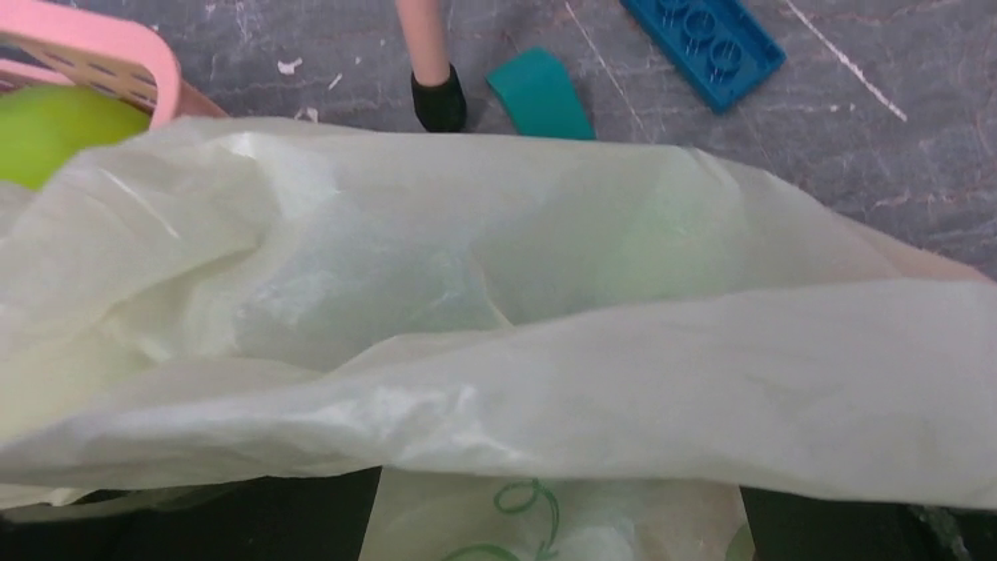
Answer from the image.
Question: For the green apple at pixel (60, 120) to come late in a sideways sweep across the picture, which side should the sweep start on, right or left?
Answer: right

Question: Would a person facing the camera need to reach to their right to get the pink basket at pixel (100, 52)?
Answer: yes

Question: To look directly at the green apple at pixel (60, 120), should a person facing the camera head-on turn left or right?
Answer: right

